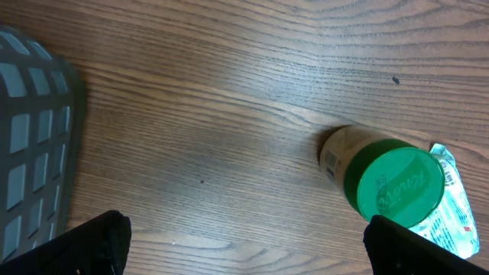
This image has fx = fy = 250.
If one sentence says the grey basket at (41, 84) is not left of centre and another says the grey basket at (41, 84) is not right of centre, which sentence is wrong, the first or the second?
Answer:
The first.
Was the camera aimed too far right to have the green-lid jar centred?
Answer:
No.
